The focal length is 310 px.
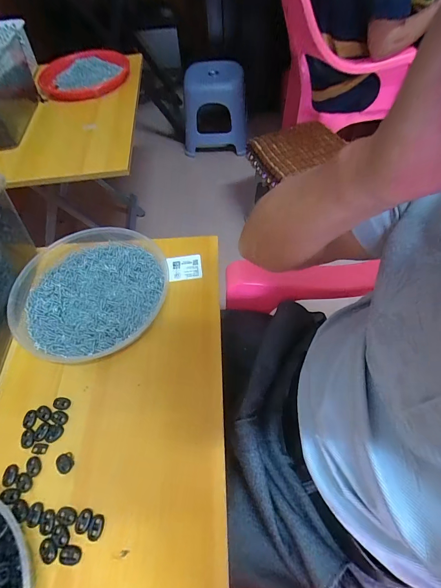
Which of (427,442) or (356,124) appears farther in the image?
(356,124)

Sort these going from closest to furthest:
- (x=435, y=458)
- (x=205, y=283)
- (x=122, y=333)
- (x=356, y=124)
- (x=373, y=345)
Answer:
(x=435, y=458), (x=373, y=345), (x=122, y=333), (x=205, y=283), (x=356, y=124)

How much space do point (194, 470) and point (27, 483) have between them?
18.9 cm

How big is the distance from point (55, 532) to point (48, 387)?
0.162 meters

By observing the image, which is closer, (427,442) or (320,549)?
(427,442)

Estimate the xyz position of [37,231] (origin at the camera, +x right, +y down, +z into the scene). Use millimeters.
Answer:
(-575, -198, 970)

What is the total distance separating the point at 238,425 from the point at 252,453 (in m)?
0.034

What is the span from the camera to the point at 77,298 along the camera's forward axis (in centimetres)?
46.5

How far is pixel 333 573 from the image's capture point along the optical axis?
1.016 feet

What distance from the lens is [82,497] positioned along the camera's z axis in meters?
0.342

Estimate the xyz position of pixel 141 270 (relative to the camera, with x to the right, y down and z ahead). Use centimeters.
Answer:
(-12.5, -3.7, 48.7)

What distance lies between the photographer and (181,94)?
66.68 inches

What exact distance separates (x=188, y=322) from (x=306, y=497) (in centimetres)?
26.7

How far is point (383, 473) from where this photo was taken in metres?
0.264

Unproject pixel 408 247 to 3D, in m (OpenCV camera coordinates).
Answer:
(0.165, -0.041, 0.270)

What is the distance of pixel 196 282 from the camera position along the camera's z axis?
1.624ft

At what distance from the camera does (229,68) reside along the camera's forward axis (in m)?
1.342

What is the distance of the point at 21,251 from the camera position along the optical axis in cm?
52.6

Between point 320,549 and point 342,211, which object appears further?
point 320,549

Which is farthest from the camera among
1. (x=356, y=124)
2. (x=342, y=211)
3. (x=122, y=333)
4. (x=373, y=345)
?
(x=356, y=124)

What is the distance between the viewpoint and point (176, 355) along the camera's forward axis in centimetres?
44.1

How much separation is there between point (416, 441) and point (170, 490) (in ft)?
0.859

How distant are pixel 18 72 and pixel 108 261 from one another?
2.282ft
